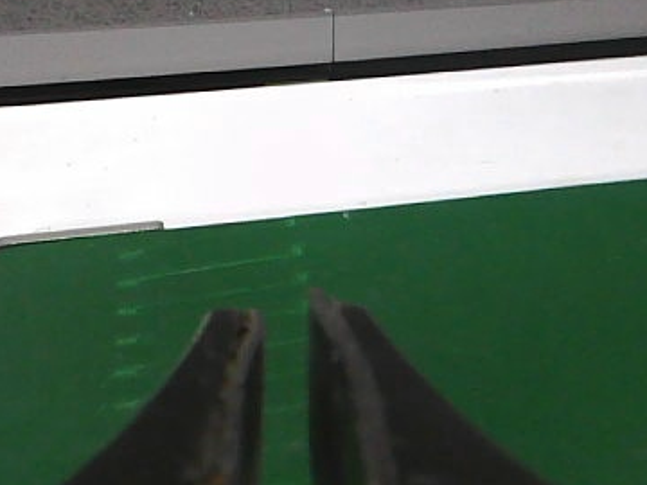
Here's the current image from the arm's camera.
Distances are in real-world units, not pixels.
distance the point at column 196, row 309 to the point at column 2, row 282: 8.6 cm
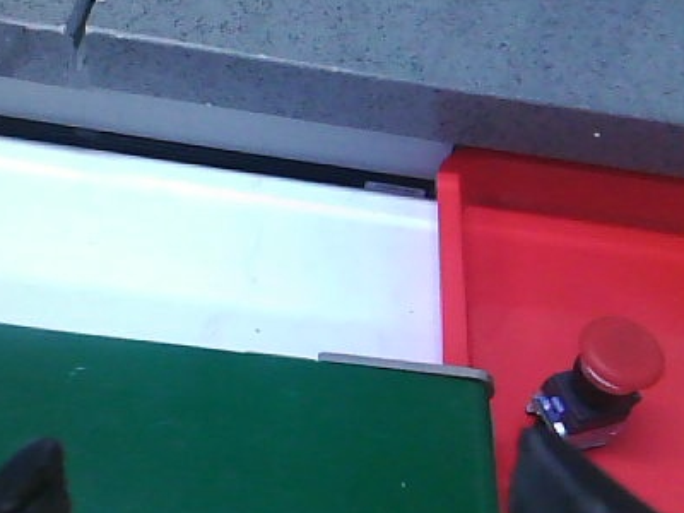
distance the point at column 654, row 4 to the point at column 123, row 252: 35.7 cm
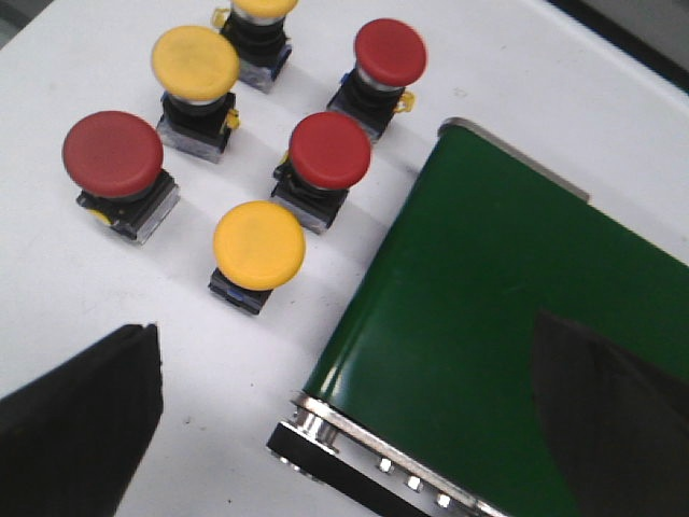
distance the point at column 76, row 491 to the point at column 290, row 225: 15.6 cm
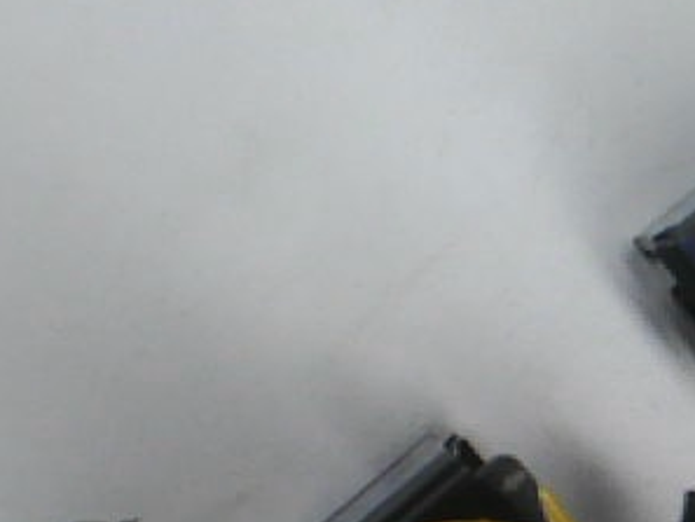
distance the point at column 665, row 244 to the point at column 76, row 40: 8.9 cm
